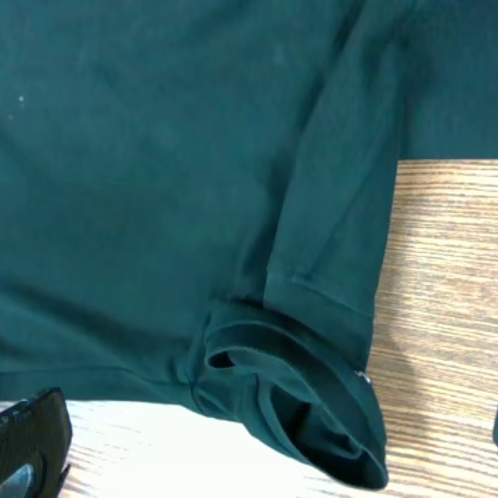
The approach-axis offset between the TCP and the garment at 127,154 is 21.8 centimetres.
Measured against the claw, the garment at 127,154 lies left.
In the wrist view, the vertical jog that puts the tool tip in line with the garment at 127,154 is 0.6 centimetres up.
